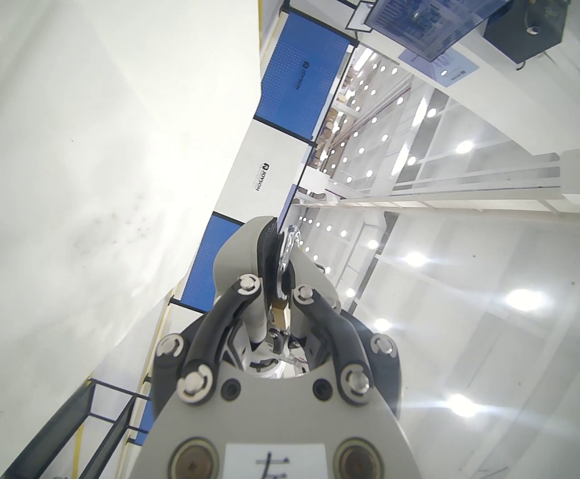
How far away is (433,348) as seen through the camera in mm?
6335

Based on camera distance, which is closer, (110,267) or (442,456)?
(110,267)

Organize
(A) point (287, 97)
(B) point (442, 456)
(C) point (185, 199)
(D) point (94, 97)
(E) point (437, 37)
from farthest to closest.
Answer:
(B) point (442, 456) → (A) point (287, 97) → (E) point (437, 37) → (C) point (185, 199) → (D) point (94, 97)

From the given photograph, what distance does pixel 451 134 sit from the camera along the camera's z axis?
6682 millimetres

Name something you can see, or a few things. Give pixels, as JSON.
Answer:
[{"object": "silver shackle", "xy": [287, 247]}]

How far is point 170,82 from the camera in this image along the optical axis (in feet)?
0.62

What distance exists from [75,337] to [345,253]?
36.890ft

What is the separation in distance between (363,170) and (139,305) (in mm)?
10972

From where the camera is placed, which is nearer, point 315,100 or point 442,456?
point 315,100

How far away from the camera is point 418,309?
7024 millimetres

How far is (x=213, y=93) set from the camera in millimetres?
290

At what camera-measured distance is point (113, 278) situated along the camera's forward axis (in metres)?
0.24

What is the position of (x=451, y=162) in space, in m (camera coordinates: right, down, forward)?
(5.307, -2.413, 6.492)

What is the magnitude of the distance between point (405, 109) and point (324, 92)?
773.3 cm

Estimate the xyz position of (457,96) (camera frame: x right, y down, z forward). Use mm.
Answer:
(2509, -2032, 2875)

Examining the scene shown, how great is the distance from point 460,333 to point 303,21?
7.87 m

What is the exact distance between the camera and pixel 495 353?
4923 mm

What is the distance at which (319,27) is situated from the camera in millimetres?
2674
